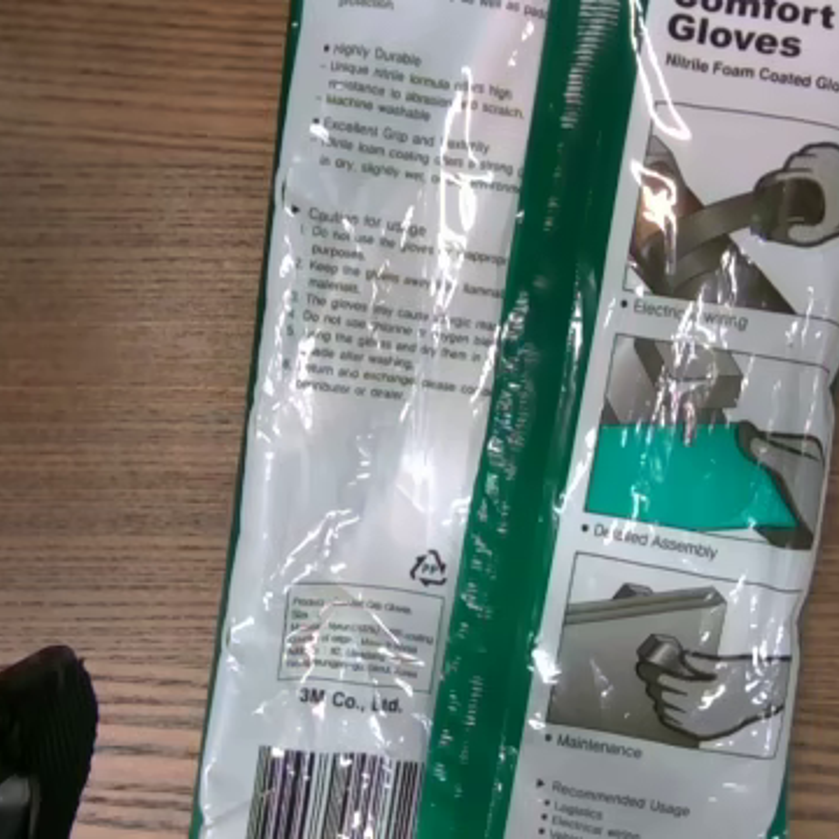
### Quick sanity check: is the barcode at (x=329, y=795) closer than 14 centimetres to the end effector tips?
Yes

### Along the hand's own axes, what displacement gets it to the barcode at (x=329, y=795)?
Left: 3.4 centimetres / down: 7.5 centimetres / forward: 4.2 centimetres

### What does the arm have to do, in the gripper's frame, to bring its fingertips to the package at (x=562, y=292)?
Right: 1.6 centimetres / up: 2.7 centimetres / forward: 8.3 centimetres

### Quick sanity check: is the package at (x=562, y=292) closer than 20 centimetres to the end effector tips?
Yes

